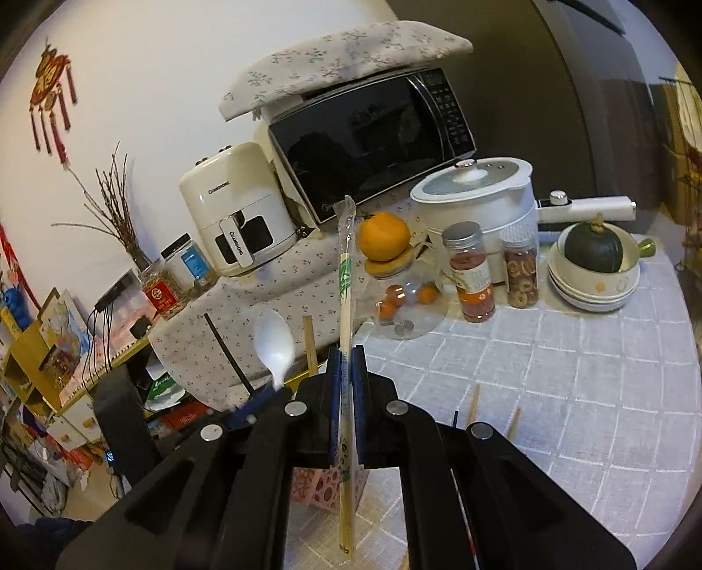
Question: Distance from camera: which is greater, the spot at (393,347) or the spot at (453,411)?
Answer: the spot at (393,347)

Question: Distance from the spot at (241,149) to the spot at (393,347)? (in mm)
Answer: ~528 mm

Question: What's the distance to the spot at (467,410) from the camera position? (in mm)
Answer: ~278 mm

